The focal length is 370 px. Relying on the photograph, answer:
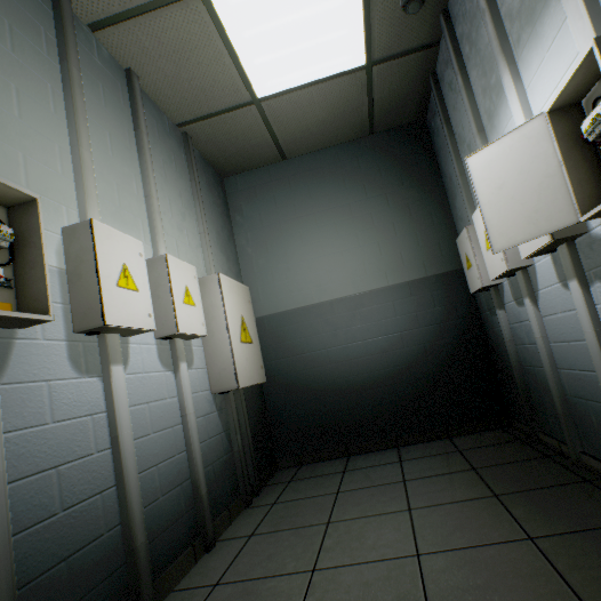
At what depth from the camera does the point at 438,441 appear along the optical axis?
3.39 m

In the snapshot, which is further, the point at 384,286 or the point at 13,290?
the point at 384,286

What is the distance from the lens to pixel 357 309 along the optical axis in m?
3.83

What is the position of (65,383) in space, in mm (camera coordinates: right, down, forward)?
(-978, 352, 1592)

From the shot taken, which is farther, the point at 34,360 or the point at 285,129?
the point at 285,129

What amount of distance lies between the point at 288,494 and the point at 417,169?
3.41 m

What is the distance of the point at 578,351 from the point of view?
1.90 meters

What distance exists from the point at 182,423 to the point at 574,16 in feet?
9.00

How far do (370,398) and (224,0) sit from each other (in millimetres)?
3365

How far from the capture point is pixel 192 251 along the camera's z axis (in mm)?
3095

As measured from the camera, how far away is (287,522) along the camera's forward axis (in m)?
2.33

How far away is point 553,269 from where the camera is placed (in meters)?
1.98

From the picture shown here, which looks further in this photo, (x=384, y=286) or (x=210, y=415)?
(x=384, y=286)

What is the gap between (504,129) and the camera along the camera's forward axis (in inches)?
87.4

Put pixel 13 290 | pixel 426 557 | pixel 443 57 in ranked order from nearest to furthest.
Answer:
pixel 13 290, pixel 426 557, pixel 443 57

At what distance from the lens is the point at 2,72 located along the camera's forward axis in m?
1.72

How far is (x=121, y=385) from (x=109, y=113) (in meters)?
1.73

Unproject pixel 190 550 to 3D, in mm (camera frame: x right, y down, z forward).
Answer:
(-613, 1405, 2046)

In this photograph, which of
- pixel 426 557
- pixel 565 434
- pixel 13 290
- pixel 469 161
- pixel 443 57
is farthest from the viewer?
pixel 443 57

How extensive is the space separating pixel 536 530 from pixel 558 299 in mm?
1212

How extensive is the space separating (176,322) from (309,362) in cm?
188

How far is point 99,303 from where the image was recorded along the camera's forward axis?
1.69 meters

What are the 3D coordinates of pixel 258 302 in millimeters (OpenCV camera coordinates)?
(-446, 27, 4077)
